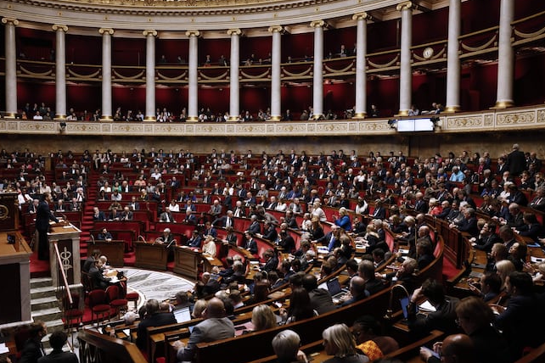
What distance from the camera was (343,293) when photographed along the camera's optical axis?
626cm

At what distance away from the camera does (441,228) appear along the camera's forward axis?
9890 millimetres

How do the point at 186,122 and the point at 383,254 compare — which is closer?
the point at 383,254

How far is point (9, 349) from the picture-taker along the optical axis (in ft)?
25.6

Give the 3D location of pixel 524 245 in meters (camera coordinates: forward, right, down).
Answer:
(6.37, 3.60, 0.92)

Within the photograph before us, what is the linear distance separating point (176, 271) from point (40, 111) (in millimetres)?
18320

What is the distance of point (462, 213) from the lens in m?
9.92

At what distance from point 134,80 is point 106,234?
1580 centimetres

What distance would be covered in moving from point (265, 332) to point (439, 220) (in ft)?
23.0

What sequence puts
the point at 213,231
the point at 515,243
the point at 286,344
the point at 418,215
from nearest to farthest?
the point at 286,344, the point at 515,243, the point at 418,215, the point at 213,231

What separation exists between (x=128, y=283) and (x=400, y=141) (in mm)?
14884

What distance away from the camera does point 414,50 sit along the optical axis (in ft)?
72.5

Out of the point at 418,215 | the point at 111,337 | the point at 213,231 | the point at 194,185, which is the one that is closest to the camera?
the point at 111,337

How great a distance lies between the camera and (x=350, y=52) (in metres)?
25.4

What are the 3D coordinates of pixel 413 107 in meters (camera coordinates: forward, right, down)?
(21.85, 6.97, -3.67)

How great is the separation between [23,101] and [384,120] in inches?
917

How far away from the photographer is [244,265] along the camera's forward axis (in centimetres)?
958

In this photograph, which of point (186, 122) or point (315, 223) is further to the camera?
point (186, 122)

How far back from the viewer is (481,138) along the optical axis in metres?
18.7

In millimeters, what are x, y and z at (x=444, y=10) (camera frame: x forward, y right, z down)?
(23282, 9041, -9002)

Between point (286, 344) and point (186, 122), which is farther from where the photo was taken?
point (186, 122)

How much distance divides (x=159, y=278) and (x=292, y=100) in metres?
19.1

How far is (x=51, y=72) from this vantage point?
26.9 metres
